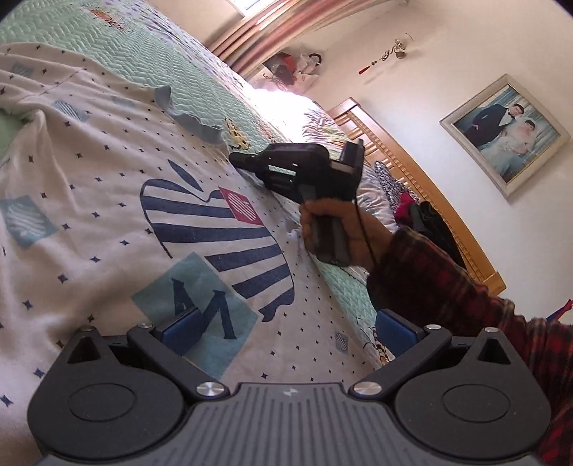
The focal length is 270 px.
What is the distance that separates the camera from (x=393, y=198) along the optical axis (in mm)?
1068

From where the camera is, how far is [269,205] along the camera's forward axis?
0.359m

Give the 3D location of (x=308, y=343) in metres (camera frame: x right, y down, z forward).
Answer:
(0.016, 0.083, 0.223)

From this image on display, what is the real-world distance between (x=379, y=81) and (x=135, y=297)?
95.80 inches

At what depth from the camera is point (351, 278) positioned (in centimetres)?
49.7

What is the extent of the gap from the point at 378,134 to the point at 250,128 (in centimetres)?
139.2

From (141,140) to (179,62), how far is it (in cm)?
44.1

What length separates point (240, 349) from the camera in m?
0.153

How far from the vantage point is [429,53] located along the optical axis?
1.639 meters

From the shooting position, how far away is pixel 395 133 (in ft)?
5.759

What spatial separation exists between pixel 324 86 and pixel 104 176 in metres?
2.523

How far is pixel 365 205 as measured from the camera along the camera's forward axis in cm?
105.3

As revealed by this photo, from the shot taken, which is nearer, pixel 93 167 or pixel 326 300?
pixel 93 167

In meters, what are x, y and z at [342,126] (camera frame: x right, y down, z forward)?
(0.399, -0.910, 1.834)

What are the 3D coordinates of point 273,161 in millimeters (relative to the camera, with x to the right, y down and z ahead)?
(-21, -114, 339)

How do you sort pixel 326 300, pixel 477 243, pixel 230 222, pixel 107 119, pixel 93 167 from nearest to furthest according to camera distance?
pixel 93 167 < pixel 107 119 < pixel 230 222 < pixel 326 300 < pixel 477 243

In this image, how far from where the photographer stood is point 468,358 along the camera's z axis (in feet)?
0.204

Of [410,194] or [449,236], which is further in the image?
[410,194]

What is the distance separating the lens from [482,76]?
1.379 metres

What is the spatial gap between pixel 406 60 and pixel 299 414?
261.1 cm

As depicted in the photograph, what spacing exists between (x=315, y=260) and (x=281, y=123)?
1.112 metres

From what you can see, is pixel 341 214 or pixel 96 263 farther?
pixel 341 214

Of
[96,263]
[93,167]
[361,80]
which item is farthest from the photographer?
[361,80]
